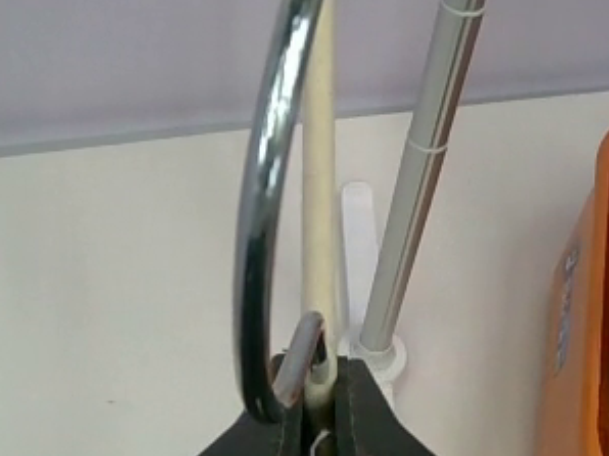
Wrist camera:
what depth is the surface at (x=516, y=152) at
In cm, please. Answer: Roughly 82.7 cm.
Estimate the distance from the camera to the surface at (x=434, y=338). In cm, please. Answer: Estimated at 66.0 cm.
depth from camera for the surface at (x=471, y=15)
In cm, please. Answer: I'd estimate 36.8 cm.
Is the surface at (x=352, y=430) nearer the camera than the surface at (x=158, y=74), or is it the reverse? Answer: The closer one is the surface at (x=352, y=430).
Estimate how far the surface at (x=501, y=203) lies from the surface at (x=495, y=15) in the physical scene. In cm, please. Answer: About 19.8 cm apart.
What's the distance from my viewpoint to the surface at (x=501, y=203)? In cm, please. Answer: It's 77.5 cm away.
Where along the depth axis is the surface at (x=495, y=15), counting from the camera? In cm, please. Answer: 81.9 cm or so.
